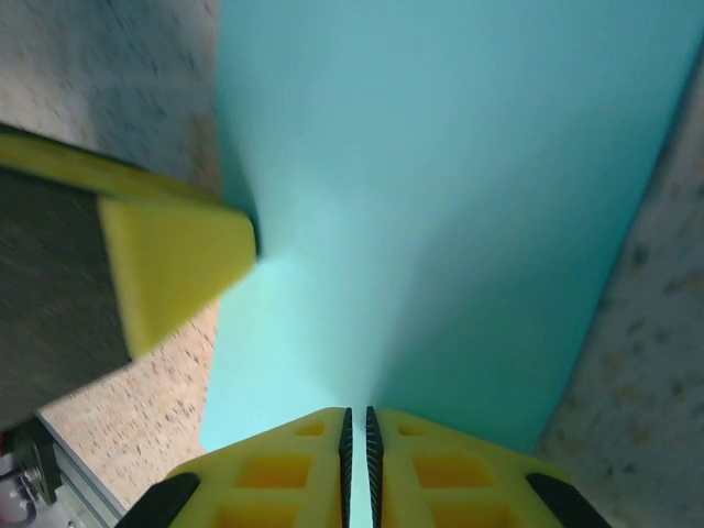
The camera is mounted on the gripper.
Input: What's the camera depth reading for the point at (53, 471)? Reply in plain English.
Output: Its depth is about 32 centimetres.
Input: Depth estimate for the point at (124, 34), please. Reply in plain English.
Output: I'd estimate 13 centimetres.
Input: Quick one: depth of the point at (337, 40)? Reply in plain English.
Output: Its depth is about 8 centimetres.
